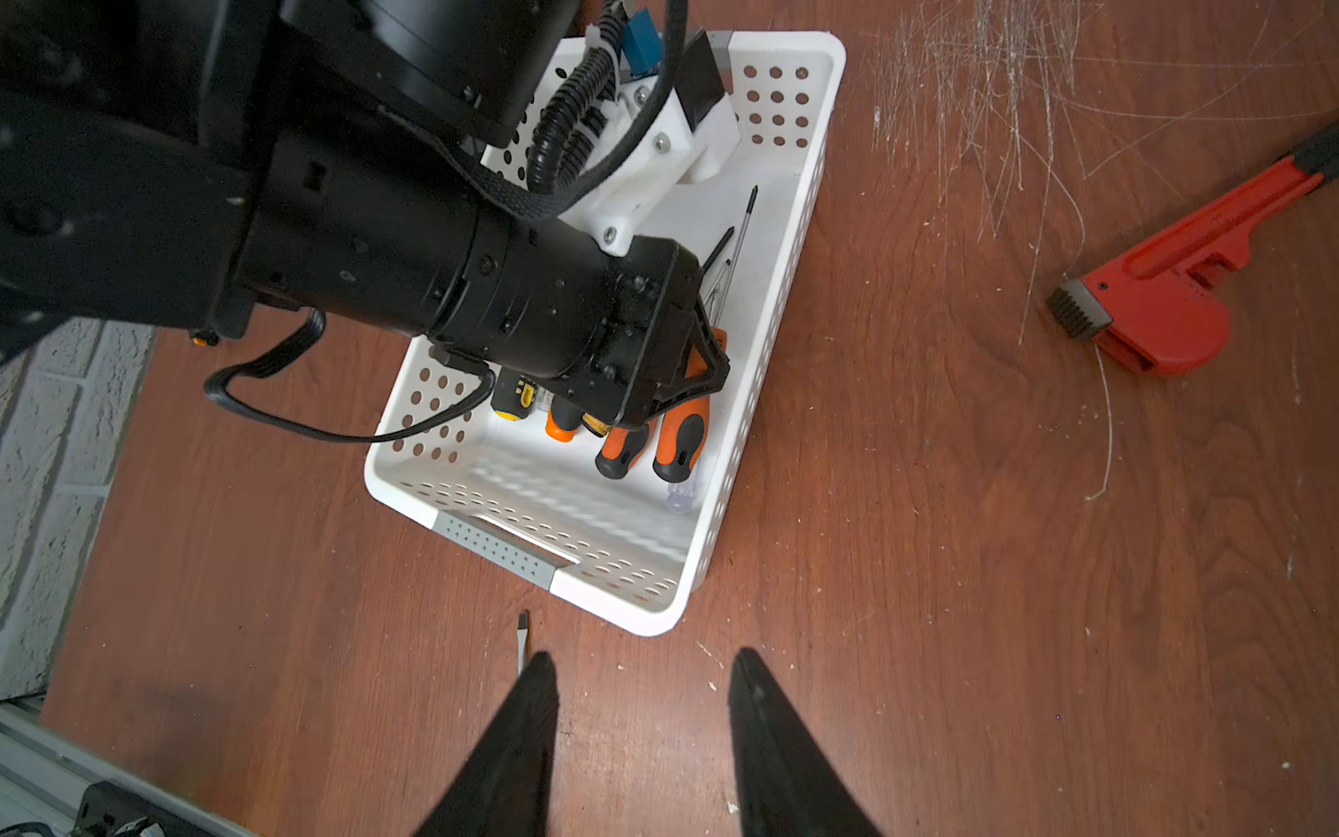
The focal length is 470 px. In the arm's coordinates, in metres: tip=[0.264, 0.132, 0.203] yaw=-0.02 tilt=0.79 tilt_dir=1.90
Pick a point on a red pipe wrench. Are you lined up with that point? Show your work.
Red pipe wrench: pixel (1159, 291)
Going straight down, the gripper lands at: (753, 587)
Offset right in the image ≈ 0.205 m
Offset up in the image ≈ 0.133 m
Image right, in the arm's axes = (cos(yaw), sin(yaw)) = (cos(-0.02), sin(-0.02)) = (1.000, -0.020)
Image up, in the arm's axes = (-sin(yaw), cos(yaw)) = (0.020, 1.000)
Move = offset right × image right + offset up × image up = 0.205 × (1.000, -0.020) + 0.133 × (0.020, 1.000) = (0.208, 0.129) m
Target = tip + move = (0.264, 0.132) + (0.208, 0.129) = (0.472, 0.261) m
Distance to move = √(0.208² + 0.129²) = 0.245 m
Lined up (within 0.02 m)? 0.245 ≥ 0.02, so no
